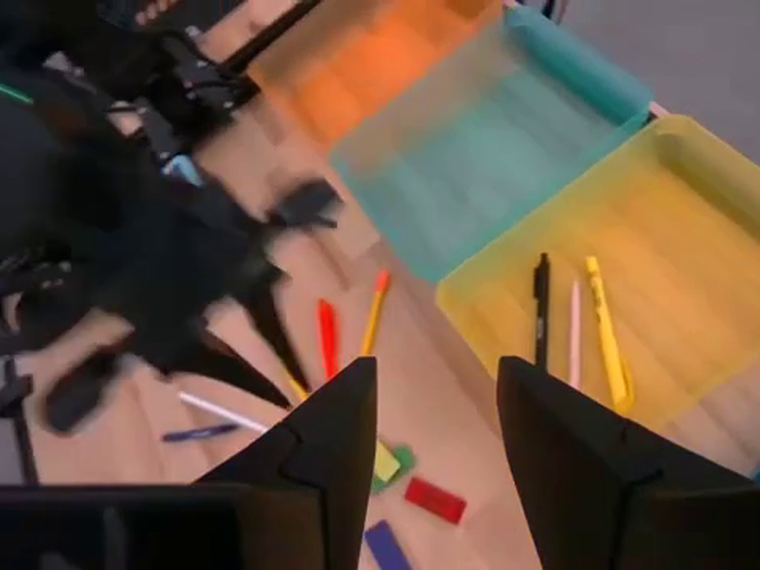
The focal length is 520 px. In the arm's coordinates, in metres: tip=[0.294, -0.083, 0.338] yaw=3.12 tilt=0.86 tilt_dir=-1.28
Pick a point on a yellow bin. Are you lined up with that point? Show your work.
Yellow bin: at (725, 258)
Where the gripper would land if lowered straight down: (559, 490)
Error right in the image: about 0.157 m
Error up in the image: about 0.174 m
Image right, in the arm's axes = (cos(yaw), sin(yaw)) = (cos(3.12), sin(3.12)) = (-1.000, 0.022)
Image up, in the arm's axes = (-sin(yaw), cos(yaw)) = (-0.022, -1.000)
Move = error right * image right + error up * image up = 0.157 * (-1.000, 0.022) + 0.174 * (-0.022, -1.000) = (-0.161, -0.171) m
Target = tip + move = (0.294, -0.083) + (-0.161, -0.171) = (0.133, -0.254) m
Distance to move = sqrt((-0.161)^2 + (-0.171)^2) = 0.235 m
Lined up (within 0.02 m)? 0.235 >= 0.02, so no
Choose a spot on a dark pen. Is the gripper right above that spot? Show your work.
Dark pen: at (543, 266)
Where the gripper would land if lowered straight down: (559, 490)
Error right in the image: about 0.012 m (as if seen from straight overhead; perspective puts the point's pixel left of the landing spot)
Error up in the image: about 0.186 m
Image right, in the arm's axes = (cos(yaw), sin(yaw)) = (cos(3.12), sin(3.12)) = (-1.000, 0.022)
Image up, in the arm's axes = (-sin(yaw), cos(yaw)) = (-0.022, -1.000)
Move = error right * image right + error up * image up = 0.012 * (-1.000, 0.022) + 0.186 * (-0.022, -1.000) = (-0.016, -0.186) m
Target = tip + move = (0.294, -0.083) + (-0.016, -0.186) = (0.278, -0.269) m
Distance to move = sqrt((-0.016)^2 + (-0.186)^2) = 0.187 m
Lined up (within 0.02 m)? 0.187 >= 0.02, so no
